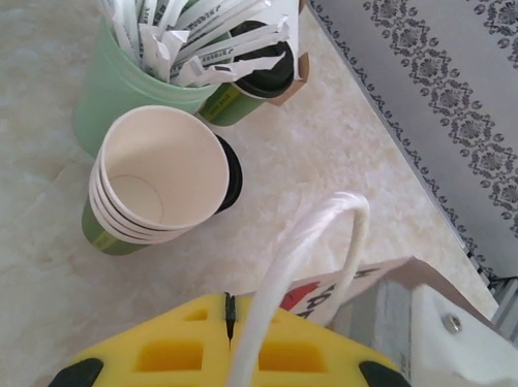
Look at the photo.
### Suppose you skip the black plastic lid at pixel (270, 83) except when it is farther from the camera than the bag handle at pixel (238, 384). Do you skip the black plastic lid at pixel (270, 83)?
no

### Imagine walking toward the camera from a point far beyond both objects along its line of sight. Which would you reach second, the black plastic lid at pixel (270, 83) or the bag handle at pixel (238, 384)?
the bag handle

